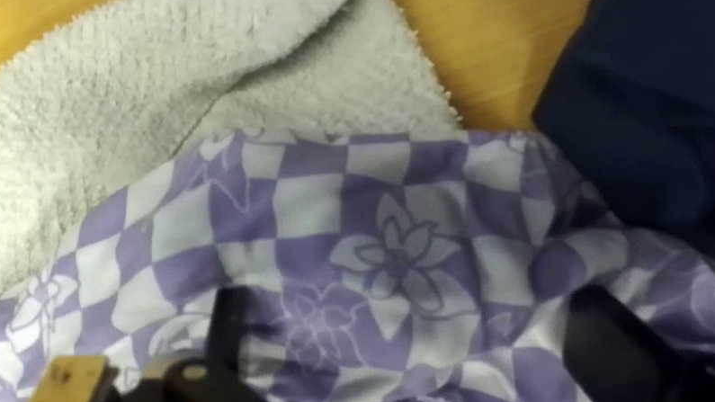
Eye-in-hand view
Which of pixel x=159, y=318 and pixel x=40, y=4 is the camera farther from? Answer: Looks like pixel x=40, y=4.
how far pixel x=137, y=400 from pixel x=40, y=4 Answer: Looks like 6.3 inches.
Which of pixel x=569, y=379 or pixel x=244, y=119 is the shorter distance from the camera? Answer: Pretty sure it's pixel x=569, y=379.
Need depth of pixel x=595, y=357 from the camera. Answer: Estimated at 5.7 inches.
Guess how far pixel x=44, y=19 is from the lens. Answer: About 8.5 inches from the camera.
